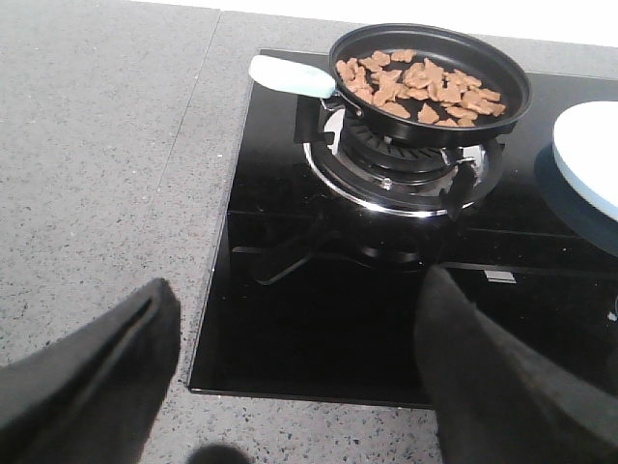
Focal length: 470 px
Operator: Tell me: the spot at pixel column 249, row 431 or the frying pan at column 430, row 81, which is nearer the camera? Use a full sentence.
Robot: Of the spot at pixel column 249, row 431 and the frying pan at column 430, row 81, the shallower in depth is the spot at pixel column 249, row 431.
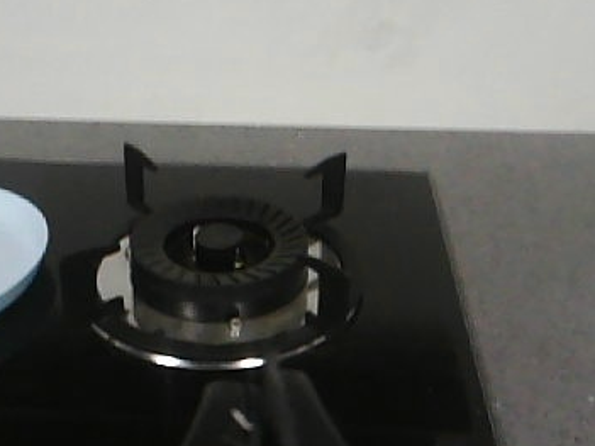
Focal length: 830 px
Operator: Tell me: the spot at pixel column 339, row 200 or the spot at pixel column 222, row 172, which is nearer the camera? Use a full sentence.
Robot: Of the spot at pixel column 339, row 200 and the spot at pixel column 222, row 172, the shallower in depth is the spot at pixel column 339, row 200.
